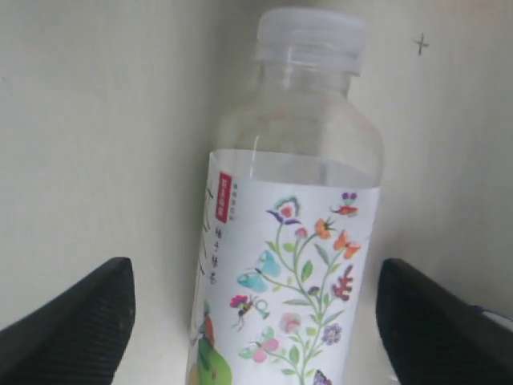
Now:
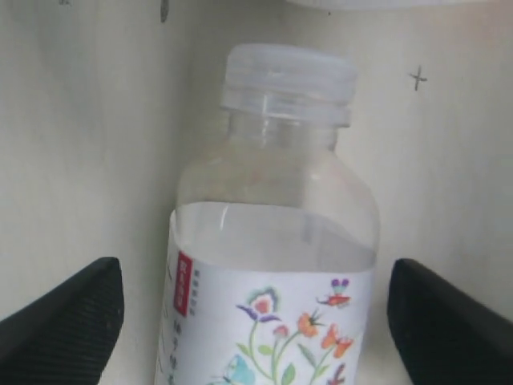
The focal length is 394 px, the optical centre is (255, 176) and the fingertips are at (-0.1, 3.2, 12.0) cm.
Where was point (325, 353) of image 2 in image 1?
[336, 254]
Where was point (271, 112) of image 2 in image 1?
[294, 60]
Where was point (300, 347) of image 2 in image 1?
[317, 247]
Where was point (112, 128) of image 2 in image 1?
[159, 81]
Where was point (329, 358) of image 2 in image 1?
[339, 258]
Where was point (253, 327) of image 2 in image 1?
[279, 228]
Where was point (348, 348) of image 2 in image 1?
[356, 252]
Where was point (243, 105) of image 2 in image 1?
[271, 57]
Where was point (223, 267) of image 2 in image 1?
[257, 179]
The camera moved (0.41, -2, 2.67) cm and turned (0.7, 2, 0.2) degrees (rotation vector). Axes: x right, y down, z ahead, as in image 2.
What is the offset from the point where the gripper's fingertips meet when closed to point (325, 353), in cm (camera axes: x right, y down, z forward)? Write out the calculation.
In image 1: (336, 254)
Lens distortion: small
With the camera's turn undone = (336, 254) rotated by (-0.7, -2, -0.2) degrees = (322, 258)
Parallax in y = 258 - 353 = -95 px
Pixels from centre = 258 - 176 = 82 px
Depth = (focal length · move down - pixels from centre · move ahead) / parallax = (394 · (-2) - 82 · 2.67) / (-95) = (-788 - 218.94) / (-95) = -1006.94 / (-95) = 10.6 cm
Right of the camera = (x - centre x) · depth / focal length = (325 - 255) · 10.6 / 394 = 1.9 cm
Down from the camera = (y - centre y) · depth / focal length = (353 - 176) · 10.6 / 394 = 4.8 cm
Offset = (right, down, depth) - fingertips = (1.9, 4.8, 10.6) - (-0.1, 3.2, 12.0) = (2.0, 1.6, -1.4) cm
Between the fingers? yes
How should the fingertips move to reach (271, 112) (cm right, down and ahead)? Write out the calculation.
In image 1: (294, 60)
Lens distortion: small
With the camera's turn undone = (294, 60) rotated by (-0.7, -2, -0.2) degrees = (280, 65)
Parallax in y = 65 - 112 = -47 px
Pixels from centre = 65 - 176 = -111 px
Depth = (focal length · move down - pixels from centre · move ahead) / parallax = (394 · (-2) - (-111) · 2.67) / (-47) = (-788 - (-296.37)) / (-47) = -491.63 / (-47) = 10.5 cm
Right of the camera = (x - centre x) · depth / focal length = (271 - 255) · 10.5 / 394 = 0.4 cm
Down from the camera = (y - centre y) · depth / focal length = (112 - 176) · 10.5 / 394 = -1.7 cm
Offset = (right, down, depth) - fingertips = (0.4, -1.7, 10.5) - (-0.1, 3.2, 12.0) = (0.5, -4.9, -1.5) cm
Between the fingers? no
